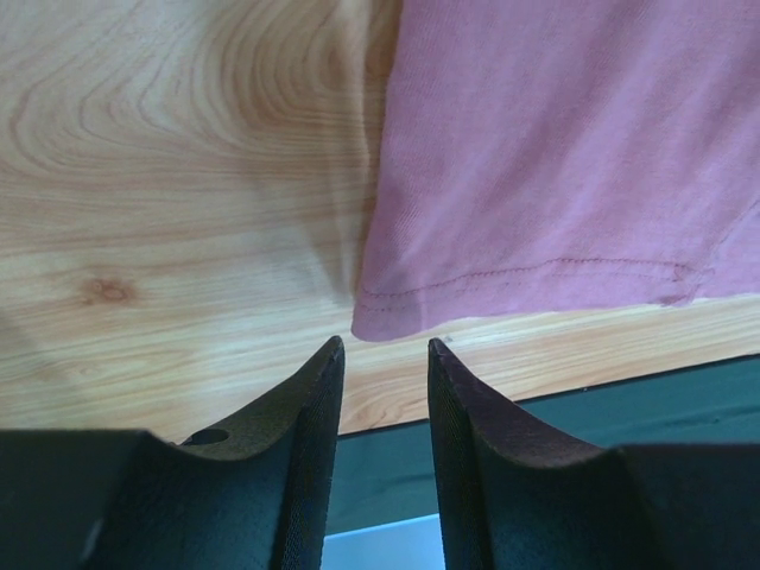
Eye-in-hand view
from the fingertips, is the pink cloth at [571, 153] under 120 mm away
(Y/N)
=> Y
